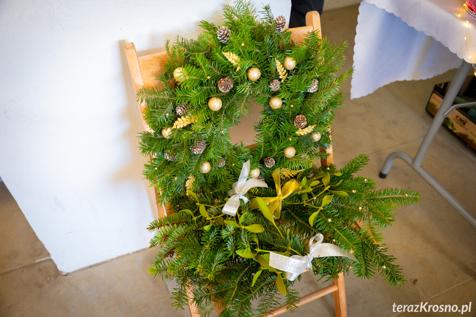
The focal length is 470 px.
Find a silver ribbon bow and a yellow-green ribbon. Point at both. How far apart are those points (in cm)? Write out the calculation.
Silver ribbon bow: at (305, 261), depth ≈ 101.2 cm
Yellow-green ribbon: at (280, 196), depth ≈ 112.4 cm
Offset across the image ≈ 13.7 cm
Depth offset = 112.4 − 101.2 = 11.2 cm
Distance = √(offset across the image² + depth offset²) = √(13.7² + 11.2²) = 17.7 cm
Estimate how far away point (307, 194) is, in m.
1.154
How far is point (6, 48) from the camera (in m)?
1.074
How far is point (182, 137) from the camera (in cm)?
107.2
